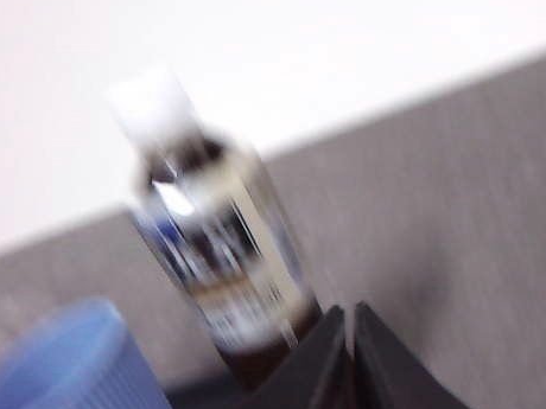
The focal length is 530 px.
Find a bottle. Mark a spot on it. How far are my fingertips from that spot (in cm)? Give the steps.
Where the fingertips would meet: at (350, 322), depth ≈ 12.3 cm
Bottle: at (207, 212), depth ≈ 21.7 cm
Ahead = object depth - fingertip depth = 21.7 - 12.3 = 9.4 cm
Right of the fingertips ≈ -5.8 cm
Down from the fingertips ≈ -2.2 cm
Straight-line distance = sqrt(ahead^2 + right^2 + down^2) = sqrt(9.4^2 + (-5.8)^2 + (-2.2)^2) = 11.3 cm
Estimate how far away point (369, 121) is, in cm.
71.2
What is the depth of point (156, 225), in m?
0.219
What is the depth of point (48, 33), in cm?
64.6
